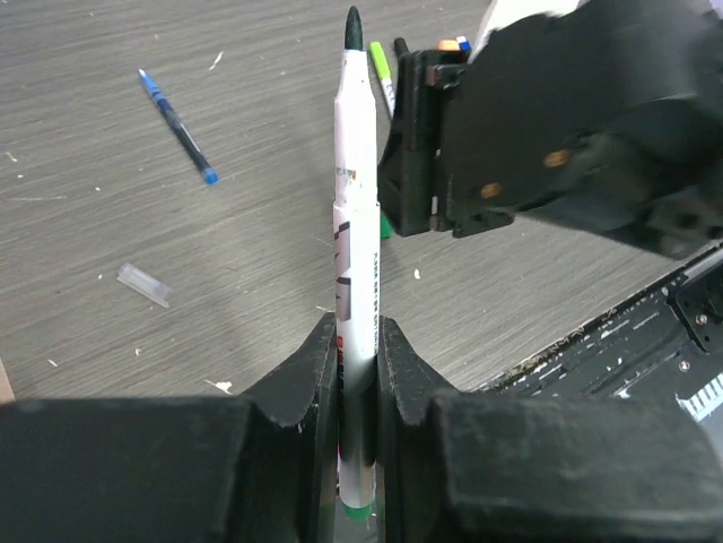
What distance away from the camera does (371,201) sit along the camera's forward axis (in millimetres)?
90

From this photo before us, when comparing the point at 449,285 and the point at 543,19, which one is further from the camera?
the point at 449,285

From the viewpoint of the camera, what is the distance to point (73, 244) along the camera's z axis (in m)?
0.338

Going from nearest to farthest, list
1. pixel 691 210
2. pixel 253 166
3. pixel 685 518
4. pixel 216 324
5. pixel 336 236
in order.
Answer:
pixel 685 518 < pixel 336 236 < pixel 691 210 < pixel 216 324 < pixel 253 166

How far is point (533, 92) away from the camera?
11.9 cm

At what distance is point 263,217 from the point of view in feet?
1.246

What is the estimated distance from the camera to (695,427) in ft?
0.111

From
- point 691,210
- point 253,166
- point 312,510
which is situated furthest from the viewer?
point 253,166

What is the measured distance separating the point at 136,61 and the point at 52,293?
0.696 ft

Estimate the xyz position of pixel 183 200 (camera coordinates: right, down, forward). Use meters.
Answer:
(-0.148, -0.060, 0.366)

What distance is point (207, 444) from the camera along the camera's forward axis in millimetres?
32

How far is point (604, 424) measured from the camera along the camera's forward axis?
0.110 ft

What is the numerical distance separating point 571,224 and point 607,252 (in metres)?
0.368

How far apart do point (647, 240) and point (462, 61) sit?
0.414 ft

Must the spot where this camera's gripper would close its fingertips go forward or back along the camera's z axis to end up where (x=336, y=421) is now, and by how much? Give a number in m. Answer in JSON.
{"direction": "back", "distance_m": 0.036}

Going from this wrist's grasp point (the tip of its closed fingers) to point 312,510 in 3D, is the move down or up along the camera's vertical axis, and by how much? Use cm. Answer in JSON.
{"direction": "down", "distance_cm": 2.1}

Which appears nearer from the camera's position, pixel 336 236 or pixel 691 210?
pixel 336 236

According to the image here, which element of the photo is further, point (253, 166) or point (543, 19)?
point (253, 166)

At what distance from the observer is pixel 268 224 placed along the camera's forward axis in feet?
1.245

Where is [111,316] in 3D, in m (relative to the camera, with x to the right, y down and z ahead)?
(-0.190, 0.032, 0.333)

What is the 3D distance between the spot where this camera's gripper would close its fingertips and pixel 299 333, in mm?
222

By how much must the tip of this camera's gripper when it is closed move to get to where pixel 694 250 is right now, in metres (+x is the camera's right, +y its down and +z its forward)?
(0.135, -0.026, 0.025)

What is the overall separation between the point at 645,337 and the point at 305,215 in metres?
0.362

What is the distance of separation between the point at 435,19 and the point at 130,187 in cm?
36.0

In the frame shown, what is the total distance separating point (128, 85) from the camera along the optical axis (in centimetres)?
37.8

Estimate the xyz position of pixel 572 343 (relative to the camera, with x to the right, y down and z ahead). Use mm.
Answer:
(203, 67, 424)

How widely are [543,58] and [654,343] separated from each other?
0.433 meters
